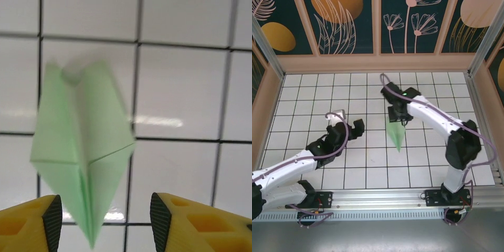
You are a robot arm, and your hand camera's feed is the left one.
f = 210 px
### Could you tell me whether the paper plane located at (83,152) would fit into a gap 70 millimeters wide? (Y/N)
N

